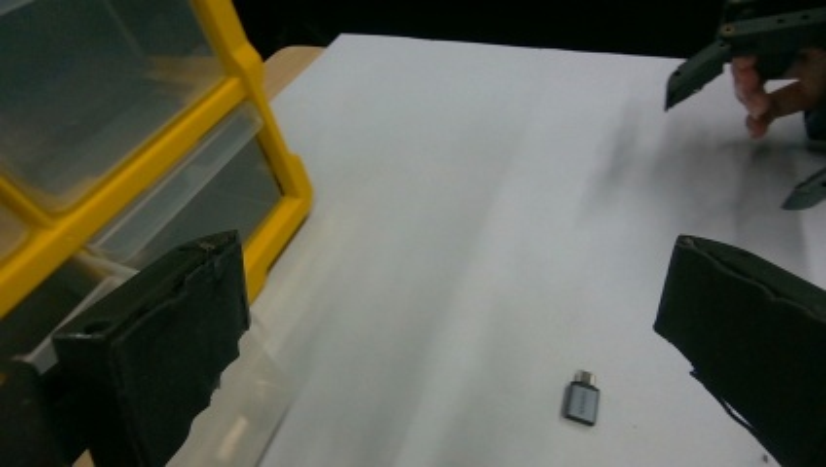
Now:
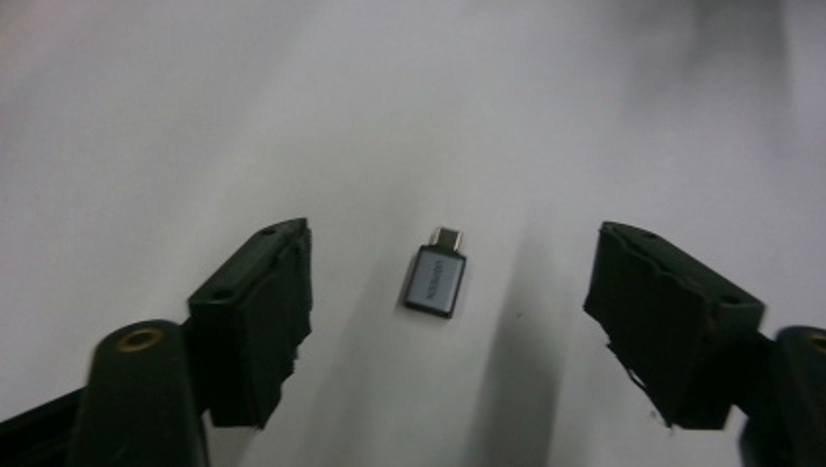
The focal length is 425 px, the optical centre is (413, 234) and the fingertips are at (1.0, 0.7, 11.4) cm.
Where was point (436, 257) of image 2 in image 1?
[581, 389]
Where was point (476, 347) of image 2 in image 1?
[610, 445]
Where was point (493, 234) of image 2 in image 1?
[613, 375]
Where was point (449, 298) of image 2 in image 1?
[591, 414]
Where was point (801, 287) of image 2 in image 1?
out of view
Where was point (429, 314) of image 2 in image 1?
[580, 423]
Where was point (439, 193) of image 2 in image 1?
[575, 348]
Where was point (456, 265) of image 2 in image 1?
[593, 394]
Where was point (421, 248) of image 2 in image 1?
[571, 383]
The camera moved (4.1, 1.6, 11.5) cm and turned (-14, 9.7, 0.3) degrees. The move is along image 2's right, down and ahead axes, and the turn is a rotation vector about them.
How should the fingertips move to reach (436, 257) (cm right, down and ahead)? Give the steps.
Match in image 1: (581, 389)
Lens distortion: small
With the camera's turn undone = (581, 389) rotated by (14, -9.7, -0.3) degrees = (496, 274)
Shift in x = 496 - 436 = 60 px
Pixels from centre = 496 - 413 = 83 px
Depth = (focal length * move right - pixels from centre * move ahead) / shift = (425 * 4.1 - 83 * 11.5) / 60 = (1742.5 - 954.5) / 60 = 788 / 60 = 13.1 cm
Right of the camera = (x - centre x) * depth / focal length = (436 - 413) * 13.1 / 425 = 0.7 cm
Down from the camera = (y - centre y) * depth / focal length = (257 - 234) * 13.1 / 425 = 0.7 cm
From the fingertips = (right, down, depth) - fingertips = (0.7, 0.7, 13.1) - (1.0, 0.7, 11.4) = (-0.3, 0.0, 1.7) cm
Between the fingers? no
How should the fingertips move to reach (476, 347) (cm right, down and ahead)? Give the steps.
Match in image 1: (610, 445)
Lens distortion: too large to triangulate
Depth: about 11.9 cm
Right of the camera = (x - centre x) * depth / focal length = (476 - 413) * 11.9 / 425 = 1.8 cm
Down from the camera = (y - centre y) * depth / focal length = (347 - 234) * 11.9 / 425 = 3.2 cm
From the fingertips = (right, down, depth) - fingertips = (1.8, 3.2, 11.9) - (1.0, 0.7, 11.4) = (0.8, 2.5, 0.5) cm
Between the fingers? no
